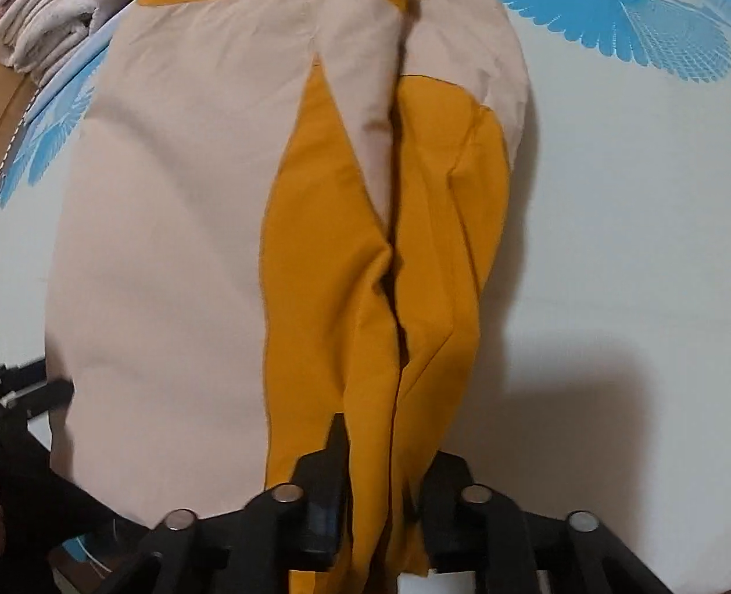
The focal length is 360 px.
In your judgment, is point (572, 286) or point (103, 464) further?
point (103, 464)

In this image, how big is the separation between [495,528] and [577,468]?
0.11 metres

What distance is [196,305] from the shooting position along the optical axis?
18.5 cm

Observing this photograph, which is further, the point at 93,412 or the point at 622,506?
the point at 93,412

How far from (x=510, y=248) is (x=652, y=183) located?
3.93 inches

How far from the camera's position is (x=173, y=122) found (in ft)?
0.68

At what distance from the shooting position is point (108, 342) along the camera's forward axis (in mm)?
207

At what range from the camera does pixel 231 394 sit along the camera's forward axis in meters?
0.18

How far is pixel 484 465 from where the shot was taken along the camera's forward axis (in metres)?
0.15

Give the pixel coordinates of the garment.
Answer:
[375, 345]

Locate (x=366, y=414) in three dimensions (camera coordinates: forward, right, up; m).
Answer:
(0.085, 0.000, -0.029)

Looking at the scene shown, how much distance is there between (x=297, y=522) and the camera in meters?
0.07

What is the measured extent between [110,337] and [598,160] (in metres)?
0.33

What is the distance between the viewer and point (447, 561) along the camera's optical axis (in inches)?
2.34

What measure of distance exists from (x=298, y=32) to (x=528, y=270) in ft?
0.69

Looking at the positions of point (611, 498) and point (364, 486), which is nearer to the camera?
point (364, 486)

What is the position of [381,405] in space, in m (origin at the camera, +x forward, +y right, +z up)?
(0.085, 0.004, -0.027)

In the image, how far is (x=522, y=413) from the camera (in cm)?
14.5
